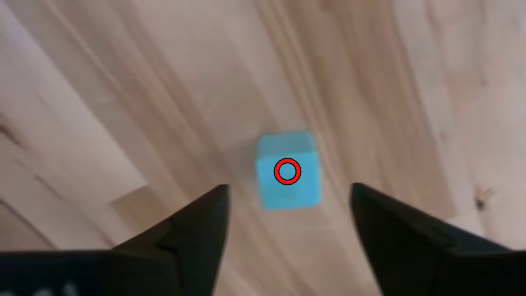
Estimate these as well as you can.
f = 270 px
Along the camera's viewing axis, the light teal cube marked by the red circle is 127 millimeters out.
